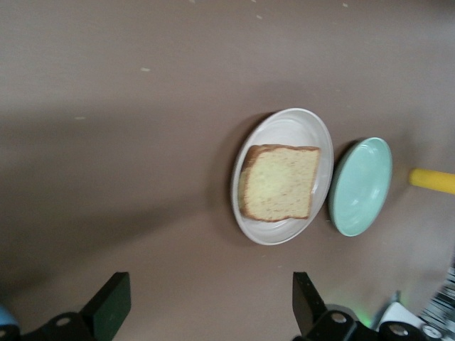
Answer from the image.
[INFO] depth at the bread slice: 36.7 centimetres
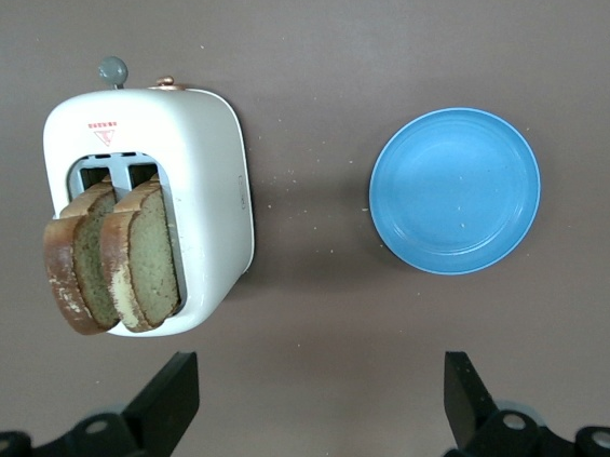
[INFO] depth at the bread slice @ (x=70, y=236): 29.2 centimetres
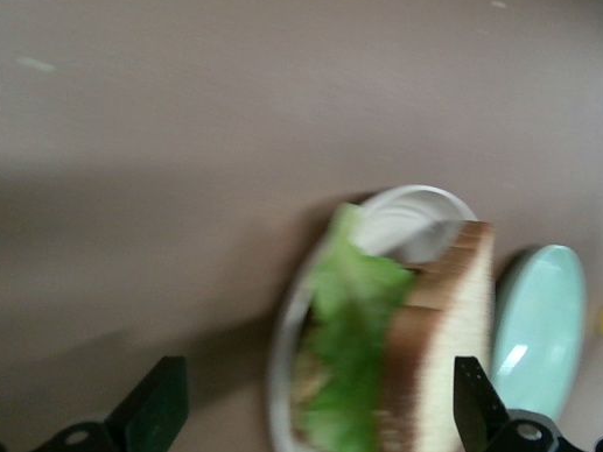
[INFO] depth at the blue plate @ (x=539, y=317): 46.9 centimetres
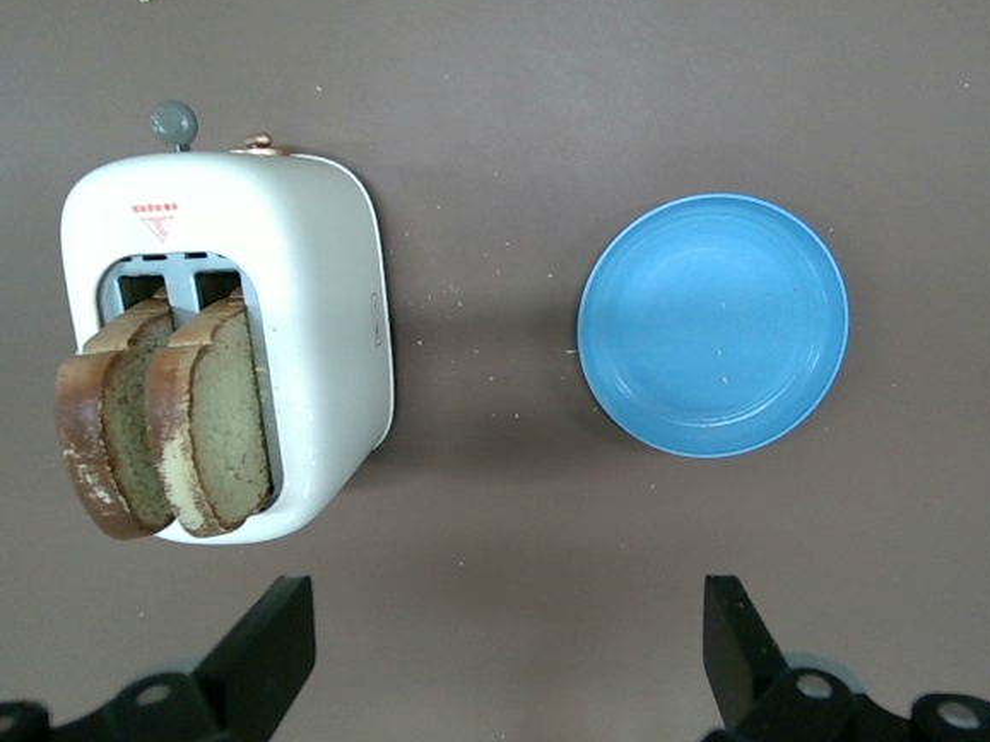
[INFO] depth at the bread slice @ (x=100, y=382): 29.3 centimetres
